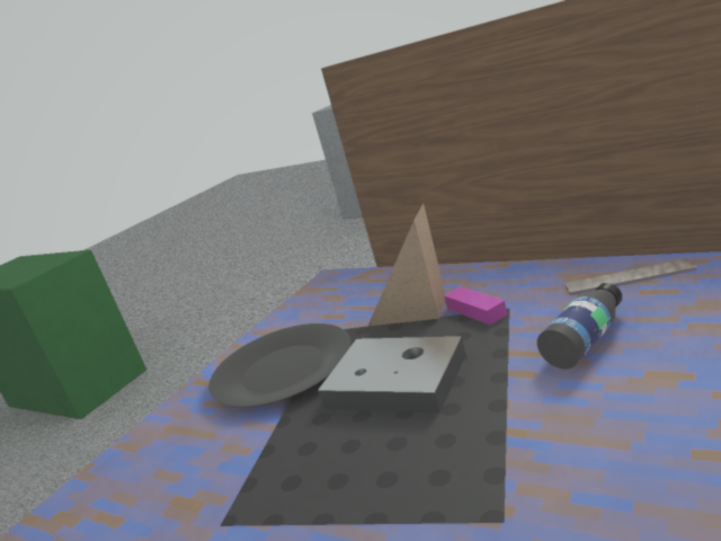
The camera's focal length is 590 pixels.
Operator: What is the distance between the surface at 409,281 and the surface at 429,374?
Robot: about 18 centimetres
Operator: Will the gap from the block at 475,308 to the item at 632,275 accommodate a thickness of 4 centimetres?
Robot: yep
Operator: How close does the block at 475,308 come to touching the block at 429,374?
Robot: about 7 centimetres
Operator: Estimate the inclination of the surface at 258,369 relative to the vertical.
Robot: about 90°
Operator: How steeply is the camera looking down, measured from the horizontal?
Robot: about 20°
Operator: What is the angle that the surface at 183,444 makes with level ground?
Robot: about 0°
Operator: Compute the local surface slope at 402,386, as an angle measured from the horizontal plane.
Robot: about 1°
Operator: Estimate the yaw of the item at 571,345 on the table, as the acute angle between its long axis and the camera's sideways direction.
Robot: about 45°
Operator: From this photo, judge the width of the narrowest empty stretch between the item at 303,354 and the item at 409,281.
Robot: about 4 centimetres
